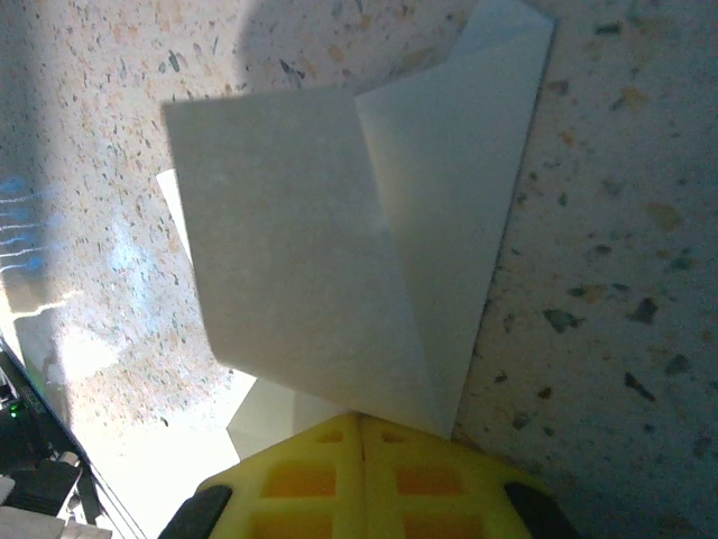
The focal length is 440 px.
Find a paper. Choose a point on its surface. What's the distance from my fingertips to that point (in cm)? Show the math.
Where the fingertips would meet: pixel (367, 437), depth: about 9.3 cm
Paper: pixel (444, 129), depth: about 6.1 cm
Forward = object depth - fingertip depth = 6.1 - 9.3 = -3.2 cm
Right of the fingertips: about 1.0 cm
Down from the fingertips: about -5.5 cm
Straight-line distance = sqrt(forward^2 + right^2 + down^2) = sqrt((-3.2)^2 + 1.0^2 + (-5.5)^2) = 6.4 cm
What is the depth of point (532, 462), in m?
0.068
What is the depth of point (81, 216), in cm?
17.1
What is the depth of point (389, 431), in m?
0.082
